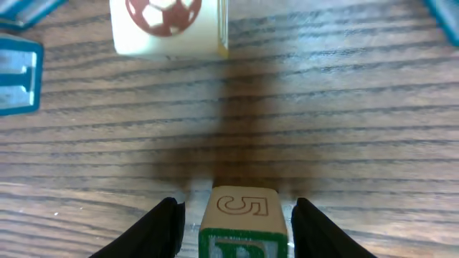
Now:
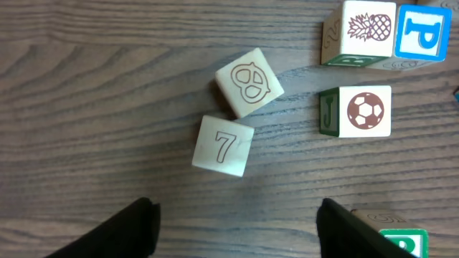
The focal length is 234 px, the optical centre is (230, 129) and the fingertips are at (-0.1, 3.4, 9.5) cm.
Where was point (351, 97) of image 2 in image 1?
out of view
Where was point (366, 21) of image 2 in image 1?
out of view
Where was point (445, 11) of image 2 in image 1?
out of view
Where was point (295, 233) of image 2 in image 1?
[132, 211]
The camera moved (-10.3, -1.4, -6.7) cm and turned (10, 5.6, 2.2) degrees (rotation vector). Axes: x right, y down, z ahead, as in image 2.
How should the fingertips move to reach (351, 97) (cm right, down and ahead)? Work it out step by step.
In image 1: out of view, so can't triangulate
Depth by eye ≈ 13.1 cm
Right of the camera = (x - centre x) * depth / focal length = (351 - 230) * 13.1 / 234 = 6.8 cm
Down from the camera = (y - centre y) * depth / focal length = (97 - 129) * 13.1 / 234 = -1.8 cm
Offset = (right, down, depth) - fingertips = (6.8, -1.8, 13.1) - (-0.1, 3.4, 9.5) = (6.9, -5.2, 3.6) cm
Would closing now pinch that exact spot? no
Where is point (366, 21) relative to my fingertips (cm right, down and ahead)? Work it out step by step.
In image 1: out of view, so can't triangulate
Depth by eye ≈ 12.9 cm
Right of the camera ≈ 7.6 cm
Down from the camera ≈ -6.1 cm
Offset = (right, down, depth) - fingertips = (7.6, -6.1, 12.9) - (-0.1, 3.4, 9.5) = (7.7, -9.5, 3.4) cm
Would closing now pinch that exact spot? no
